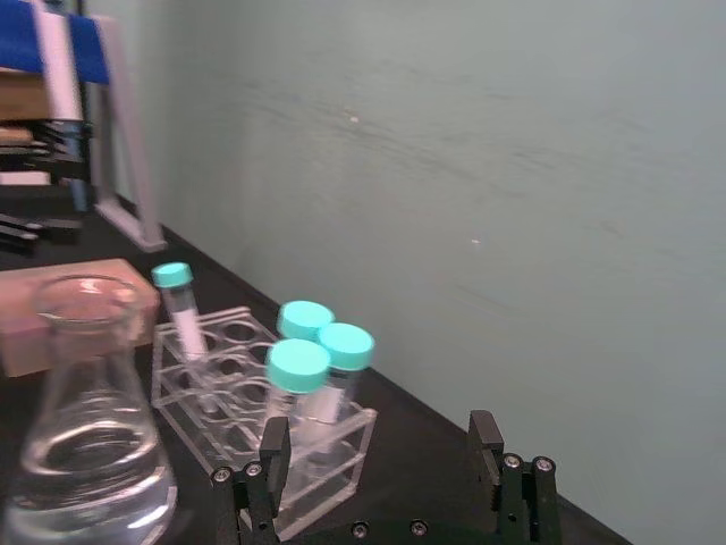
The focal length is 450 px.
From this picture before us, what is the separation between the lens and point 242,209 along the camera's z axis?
117.3cm

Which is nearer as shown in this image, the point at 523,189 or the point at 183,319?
the point at 183,319

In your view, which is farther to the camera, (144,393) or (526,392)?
(526,392)

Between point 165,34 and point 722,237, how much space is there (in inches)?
53.81

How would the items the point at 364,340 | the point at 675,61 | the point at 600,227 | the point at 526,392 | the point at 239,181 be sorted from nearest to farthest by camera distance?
the point at 364,340
the point at 675,61
the point at 600,227
the point at 526,392
the point at 239,181

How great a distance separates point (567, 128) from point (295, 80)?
1.916 feet

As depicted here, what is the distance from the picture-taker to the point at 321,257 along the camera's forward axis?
101.1 centimetres

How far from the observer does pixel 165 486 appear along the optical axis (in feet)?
0.849

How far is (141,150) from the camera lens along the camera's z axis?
56.7cm

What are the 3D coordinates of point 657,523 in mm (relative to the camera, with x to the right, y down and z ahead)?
(446, 377, 667)

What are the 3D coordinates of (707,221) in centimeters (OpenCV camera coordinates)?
(42.9, -6.4, 54.9)

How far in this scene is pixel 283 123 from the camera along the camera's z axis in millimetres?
1007

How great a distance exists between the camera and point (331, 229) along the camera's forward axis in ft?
3.196

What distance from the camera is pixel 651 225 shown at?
58.8 cm

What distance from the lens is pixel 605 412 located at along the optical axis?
0.679 metres

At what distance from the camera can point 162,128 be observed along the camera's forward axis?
1349 mm

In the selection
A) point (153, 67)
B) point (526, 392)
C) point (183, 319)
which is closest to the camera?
point (183, 319)

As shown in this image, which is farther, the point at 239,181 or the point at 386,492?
the point at 239,181

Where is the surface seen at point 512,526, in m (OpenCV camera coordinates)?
(0.038, 0.064, 0.112)

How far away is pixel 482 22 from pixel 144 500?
73.9cm

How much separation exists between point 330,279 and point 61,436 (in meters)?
0.800

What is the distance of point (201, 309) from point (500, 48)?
571mm

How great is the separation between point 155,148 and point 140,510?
1376mm
